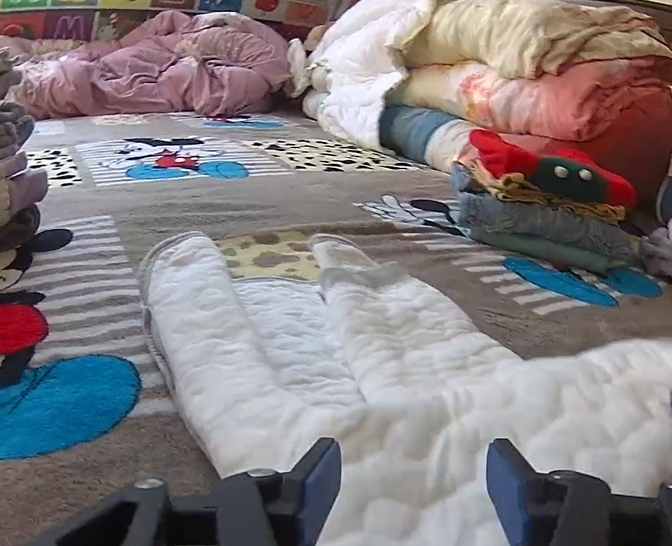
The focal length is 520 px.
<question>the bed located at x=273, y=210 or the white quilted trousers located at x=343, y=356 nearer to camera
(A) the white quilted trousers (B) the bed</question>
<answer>(A)</answer>
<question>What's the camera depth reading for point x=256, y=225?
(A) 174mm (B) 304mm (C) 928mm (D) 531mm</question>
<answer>(D)</answer>
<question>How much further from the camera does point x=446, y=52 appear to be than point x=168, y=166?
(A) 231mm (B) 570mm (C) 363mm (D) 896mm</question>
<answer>(A)</answer>
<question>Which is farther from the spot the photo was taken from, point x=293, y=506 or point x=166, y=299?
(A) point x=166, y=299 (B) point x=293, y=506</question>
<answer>(A)</answer>
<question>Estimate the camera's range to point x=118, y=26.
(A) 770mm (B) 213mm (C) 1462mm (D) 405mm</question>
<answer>(C)</answer>
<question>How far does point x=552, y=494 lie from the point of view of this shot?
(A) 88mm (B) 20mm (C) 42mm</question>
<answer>(A)</answer>
